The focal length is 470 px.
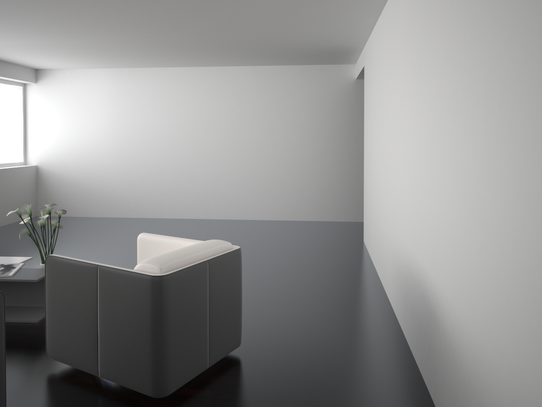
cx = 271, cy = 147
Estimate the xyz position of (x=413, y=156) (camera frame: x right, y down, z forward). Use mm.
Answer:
(878, 53, 2868)

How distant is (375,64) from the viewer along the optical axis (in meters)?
4.81

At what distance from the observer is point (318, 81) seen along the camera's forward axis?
7.45 meters

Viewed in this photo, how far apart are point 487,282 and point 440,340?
78cm

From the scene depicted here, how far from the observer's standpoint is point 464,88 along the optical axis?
186 centimetres

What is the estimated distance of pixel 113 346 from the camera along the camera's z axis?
7.99 ft

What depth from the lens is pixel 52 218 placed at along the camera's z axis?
7.79 meters

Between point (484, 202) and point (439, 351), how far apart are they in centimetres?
100

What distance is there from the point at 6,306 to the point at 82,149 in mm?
4515

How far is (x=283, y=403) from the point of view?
2.36 m

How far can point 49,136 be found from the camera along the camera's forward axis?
7.93 metres

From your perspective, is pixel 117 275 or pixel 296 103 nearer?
pixel 117 275

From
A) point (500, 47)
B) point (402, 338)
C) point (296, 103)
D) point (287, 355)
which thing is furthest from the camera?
point (296, 103)

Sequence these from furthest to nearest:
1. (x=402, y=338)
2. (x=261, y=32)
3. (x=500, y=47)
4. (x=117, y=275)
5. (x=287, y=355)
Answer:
(x=261, y=32) > (x=402, y=338) > (x=287, y=355) > (x=117, y=275) > (x=500, y=47)

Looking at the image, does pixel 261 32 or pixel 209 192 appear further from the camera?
pixel 209 192

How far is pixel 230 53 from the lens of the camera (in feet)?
21.0

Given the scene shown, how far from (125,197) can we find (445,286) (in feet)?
21.5

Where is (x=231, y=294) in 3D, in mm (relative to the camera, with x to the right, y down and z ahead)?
(-236, 880, 2785)

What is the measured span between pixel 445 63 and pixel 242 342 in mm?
2141

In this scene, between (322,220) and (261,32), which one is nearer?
(261,32)

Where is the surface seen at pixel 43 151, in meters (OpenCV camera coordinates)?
(-3.88, 0.07, 7.95)

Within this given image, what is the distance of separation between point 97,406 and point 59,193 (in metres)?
6.26

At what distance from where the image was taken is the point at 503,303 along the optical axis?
147 centimetres
